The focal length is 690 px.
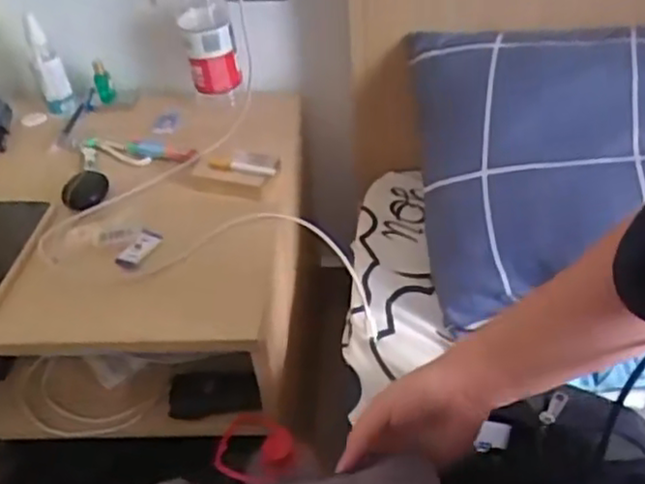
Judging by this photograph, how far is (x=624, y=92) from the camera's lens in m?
0.715

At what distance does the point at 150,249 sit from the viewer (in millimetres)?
744

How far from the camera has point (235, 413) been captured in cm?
80.3

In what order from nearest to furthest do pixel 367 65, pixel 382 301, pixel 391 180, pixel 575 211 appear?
pixel 575 211
pixel 382 301
pixel 391 180
pixel 367 65

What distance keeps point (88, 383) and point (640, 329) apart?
643 mm

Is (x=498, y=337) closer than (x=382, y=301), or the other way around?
(x=498, y=337)

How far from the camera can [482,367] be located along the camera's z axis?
19.95 inches

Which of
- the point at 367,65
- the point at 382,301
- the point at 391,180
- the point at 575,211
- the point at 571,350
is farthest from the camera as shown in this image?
the point at 367,65

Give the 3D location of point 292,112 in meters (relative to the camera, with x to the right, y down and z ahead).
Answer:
(-0.038, -0.168, 0.896)

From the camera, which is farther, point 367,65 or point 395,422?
point 367,65

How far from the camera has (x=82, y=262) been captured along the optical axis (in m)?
0.739

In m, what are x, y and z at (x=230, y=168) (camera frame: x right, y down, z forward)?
(-0.103, -0.084, 0.794)

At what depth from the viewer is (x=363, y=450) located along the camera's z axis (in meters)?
0.523

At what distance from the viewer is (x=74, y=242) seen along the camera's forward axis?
758mm

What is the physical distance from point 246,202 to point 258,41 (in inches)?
10.82

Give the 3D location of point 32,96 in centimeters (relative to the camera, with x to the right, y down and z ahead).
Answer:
(-41.2, -21.0, 102.1)

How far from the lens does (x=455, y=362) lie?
0.513m

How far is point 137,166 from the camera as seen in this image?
86.2 cm

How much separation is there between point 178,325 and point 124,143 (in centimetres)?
30.3

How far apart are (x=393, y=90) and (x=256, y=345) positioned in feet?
1.159

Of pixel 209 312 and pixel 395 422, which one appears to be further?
pixel 209 312

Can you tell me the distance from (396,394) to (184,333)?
0.806ft

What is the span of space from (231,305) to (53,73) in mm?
432
